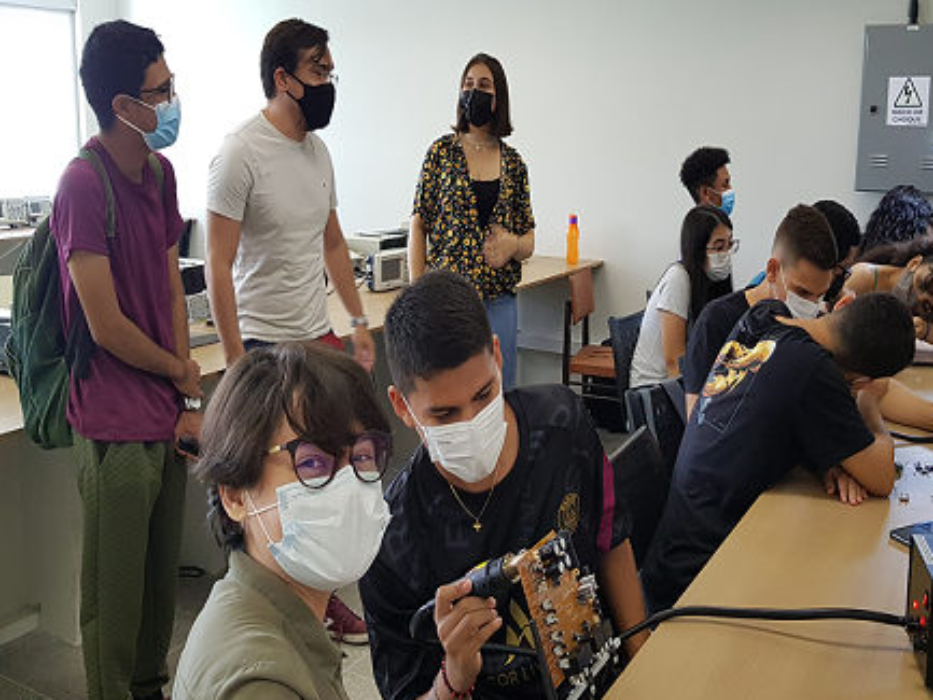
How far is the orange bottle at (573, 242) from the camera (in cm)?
513.3
